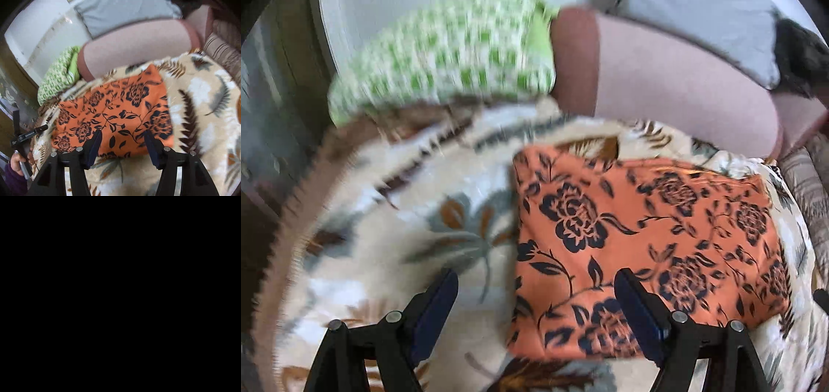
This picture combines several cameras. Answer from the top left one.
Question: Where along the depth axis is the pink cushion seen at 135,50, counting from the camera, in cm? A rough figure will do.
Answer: 41 cm

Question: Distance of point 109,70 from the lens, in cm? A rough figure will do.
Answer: 50 cm

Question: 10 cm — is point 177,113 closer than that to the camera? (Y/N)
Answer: N

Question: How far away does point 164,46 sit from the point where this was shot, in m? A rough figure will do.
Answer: 0.37 m

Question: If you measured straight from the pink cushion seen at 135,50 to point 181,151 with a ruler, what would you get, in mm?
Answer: 468 mm

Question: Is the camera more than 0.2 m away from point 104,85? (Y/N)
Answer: Y

